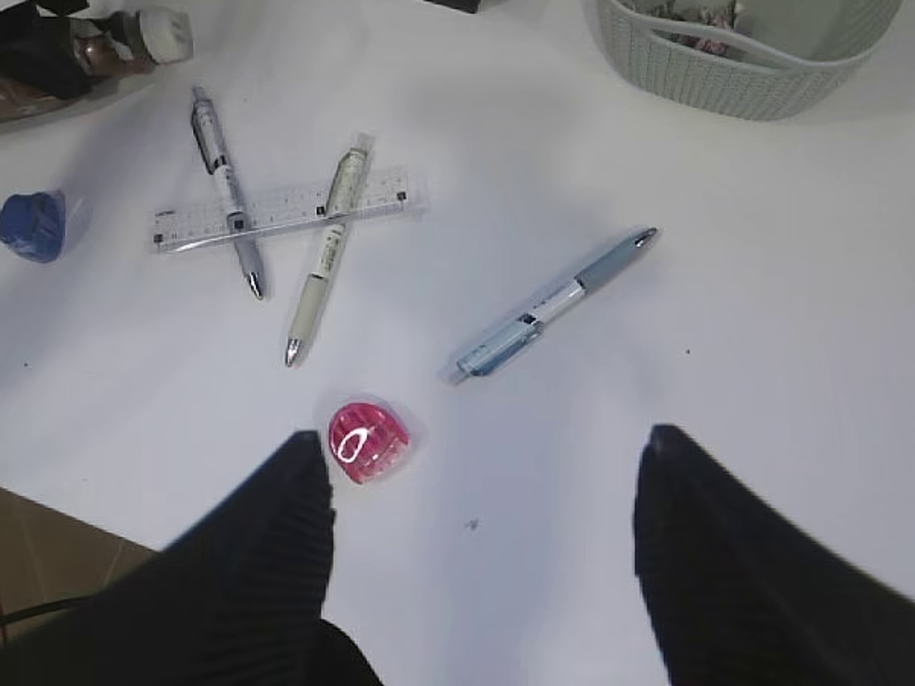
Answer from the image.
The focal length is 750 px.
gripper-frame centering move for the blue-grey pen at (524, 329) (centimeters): right: 3.1, down: 12.0
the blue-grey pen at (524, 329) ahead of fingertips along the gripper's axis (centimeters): 27.4
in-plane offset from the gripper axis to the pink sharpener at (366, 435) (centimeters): left: 5.7, down: 16.6
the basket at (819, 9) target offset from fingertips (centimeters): right: 21.4, up: 4.0, forward: 38.0
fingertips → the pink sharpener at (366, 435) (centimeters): 29.7
